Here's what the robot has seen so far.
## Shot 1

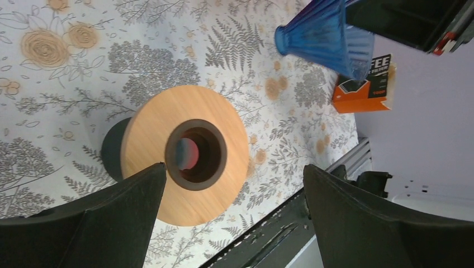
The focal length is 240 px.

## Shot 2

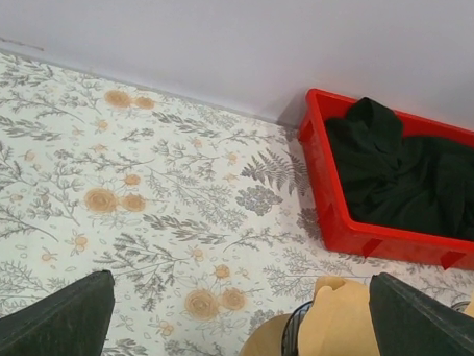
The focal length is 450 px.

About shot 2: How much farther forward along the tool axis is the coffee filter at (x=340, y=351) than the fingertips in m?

0.037 m

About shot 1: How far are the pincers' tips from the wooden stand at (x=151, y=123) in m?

0.076 m

